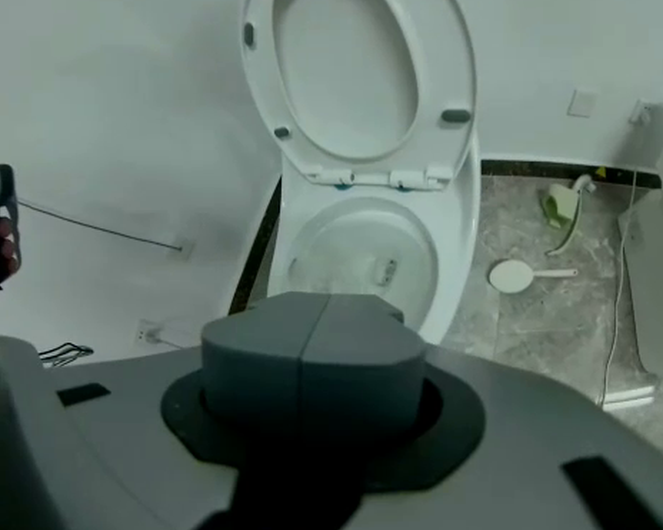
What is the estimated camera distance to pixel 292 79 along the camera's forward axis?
0.281 metres

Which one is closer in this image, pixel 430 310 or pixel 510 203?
pixel 430 310

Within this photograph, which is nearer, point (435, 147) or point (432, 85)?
point (432, 85)

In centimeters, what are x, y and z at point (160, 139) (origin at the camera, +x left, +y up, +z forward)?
(60.4, 41.6, 54.8)

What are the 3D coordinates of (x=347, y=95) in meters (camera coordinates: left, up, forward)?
(-0.029, 0.280, 0.288)

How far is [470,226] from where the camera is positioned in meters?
0.315

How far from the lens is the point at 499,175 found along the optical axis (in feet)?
2.212

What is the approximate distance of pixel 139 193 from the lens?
0.535 metres

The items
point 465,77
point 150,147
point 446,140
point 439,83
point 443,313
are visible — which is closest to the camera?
point 465,77

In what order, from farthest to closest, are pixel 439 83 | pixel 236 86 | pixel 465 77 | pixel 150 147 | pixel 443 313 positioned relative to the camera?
pixel 236 86 > pixel 150 147 > pixel 443 313 > pixel 439 83 > pixel 465 77

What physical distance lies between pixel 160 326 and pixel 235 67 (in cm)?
97.1

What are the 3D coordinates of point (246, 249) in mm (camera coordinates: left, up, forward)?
(395, 66, 960)

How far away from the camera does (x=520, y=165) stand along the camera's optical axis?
1.953 feet

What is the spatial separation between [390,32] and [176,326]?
39.74 inches

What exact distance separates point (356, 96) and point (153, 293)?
83.9cm

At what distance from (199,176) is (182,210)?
153 mm

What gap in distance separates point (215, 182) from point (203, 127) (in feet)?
0.753

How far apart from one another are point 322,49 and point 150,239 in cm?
74.8

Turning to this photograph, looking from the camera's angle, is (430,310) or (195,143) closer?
(430,310)

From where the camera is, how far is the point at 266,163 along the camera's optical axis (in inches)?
38.73

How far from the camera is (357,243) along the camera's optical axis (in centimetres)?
56.1

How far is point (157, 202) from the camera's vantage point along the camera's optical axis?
59.5cm

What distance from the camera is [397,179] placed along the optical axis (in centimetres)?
36.7
